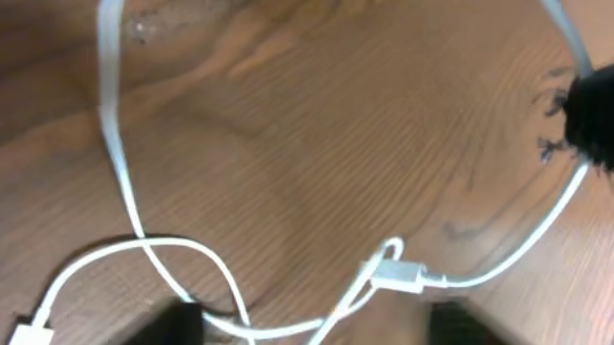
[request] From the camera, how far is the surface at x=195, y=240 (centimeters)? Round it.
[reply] 23 centimeters.
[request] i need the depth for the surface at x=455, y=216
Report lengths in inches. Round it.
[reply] 14 inches.
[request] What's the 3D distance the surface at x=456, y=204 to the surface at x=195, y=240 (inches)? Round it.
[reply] 9 inches.
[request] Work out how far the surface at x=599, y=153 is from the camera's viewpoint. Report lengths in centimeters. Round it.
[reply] 9 centimeters.
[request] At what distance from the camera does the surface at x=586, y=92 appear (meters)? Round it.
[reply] 0.09 meters.
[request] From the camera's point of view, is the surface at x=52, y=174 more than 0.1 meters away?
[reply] Yes.
